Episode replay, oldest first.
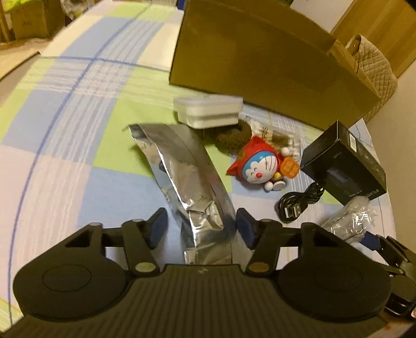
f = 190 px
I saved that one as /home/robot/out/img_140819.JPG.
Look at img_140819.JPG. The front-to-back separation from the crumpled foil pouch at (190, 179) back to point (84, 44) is 110 millimeters.
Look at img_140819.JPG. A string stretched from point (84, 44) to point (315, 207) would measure 454 millimeters.
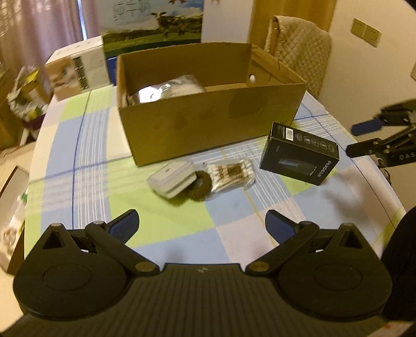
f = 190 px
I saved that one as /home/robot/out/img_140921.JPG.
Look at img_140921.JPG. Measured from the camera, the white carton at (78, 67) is 402 millimeters away.
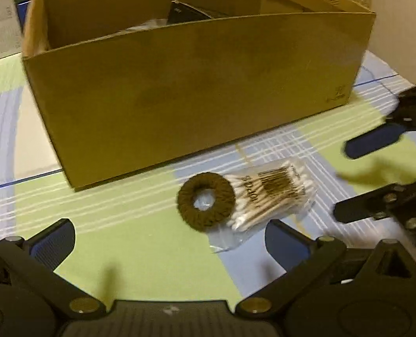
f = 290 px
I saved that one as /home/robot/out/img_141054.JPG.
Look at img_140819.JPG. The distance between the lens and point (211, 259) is 118 millimeters.
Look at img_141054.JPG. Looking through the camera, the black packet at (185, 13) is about 305 millimeters away.
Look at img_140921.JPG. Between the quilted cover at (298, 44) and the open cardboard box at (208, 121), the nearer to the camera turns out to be the open cardboard box.
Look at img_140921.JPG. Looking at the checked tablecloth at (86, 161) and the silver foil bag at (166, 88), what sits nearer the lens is the checked tablecloth.
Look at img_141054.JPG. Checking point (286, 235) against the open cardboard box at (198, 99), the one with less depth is point (286, 235).
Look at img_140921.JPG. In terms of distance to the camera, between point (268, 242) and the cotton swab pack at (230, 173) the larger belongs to the cotton swab pack at (230, 173).
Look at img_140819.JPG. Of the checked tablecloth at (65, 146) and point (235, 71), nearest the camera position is the checked tablecloth at (65, 146).
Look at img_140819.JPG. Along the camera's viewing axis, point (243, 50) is 194 millimeters out.
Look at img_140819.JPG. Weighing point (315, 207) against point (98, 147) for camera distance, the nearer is point (98, 147).
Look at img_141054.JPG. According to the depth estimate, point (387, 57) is 855 millimeters from the camera.
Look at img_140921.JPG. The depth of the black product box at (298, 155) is 288 millimeters.
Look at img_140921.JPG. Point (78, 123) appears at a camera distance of 392 millimeters.
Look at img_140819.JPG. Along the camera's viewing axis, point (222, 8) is 148 millimeters out.
